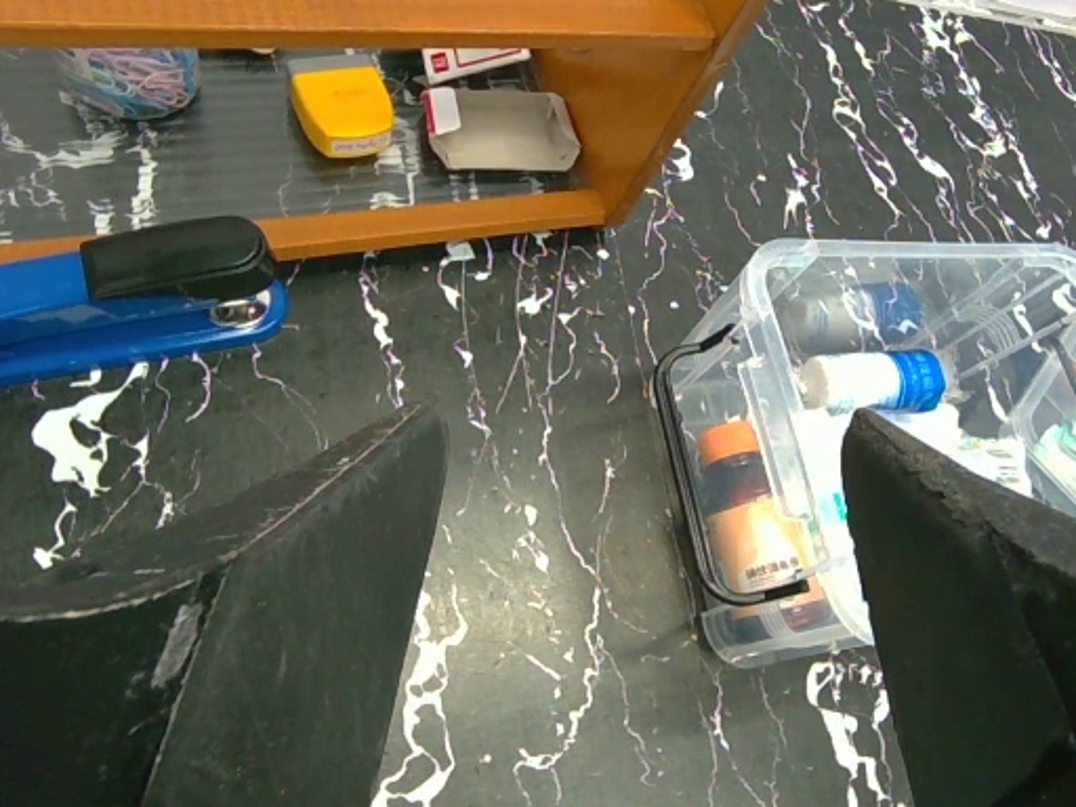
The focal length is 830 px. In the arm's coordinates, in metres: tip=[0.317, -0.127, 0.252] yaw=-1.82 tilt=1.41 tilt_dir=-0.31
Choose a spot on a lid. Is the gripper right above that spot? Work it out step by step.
Lid: at (728, 440)
Spot straight below the gripper: (420, 637)
Error right in the picture ≈ 0.125 m
Error up in the picture ≈ 0.094 m
Picture right, in the arm's axes = (cos(yaw), sin(yaw)) = (cos(-1.82), sin(-1.82)) = (-0.247, -0.969)
Picture up, in the arm's axes = (-sin(yaw), cos(yaw)) = (0.969, -0.247)
Move = error right · picture right + error up · picture up = 0.125 · (-0.247, -0.969) + 0.094 · (0.969, -0.247) = (0.060, -0.144) m
New position = tip + move = (0.317, -0.127) + (0.060, -0.144) = (0.377, -0.271) m
Distance to move = √(0.060² + (-0.144)²) = 0.156 m
Lined up (within 0.02 m)? 0.156 ≥ 0.02, so no
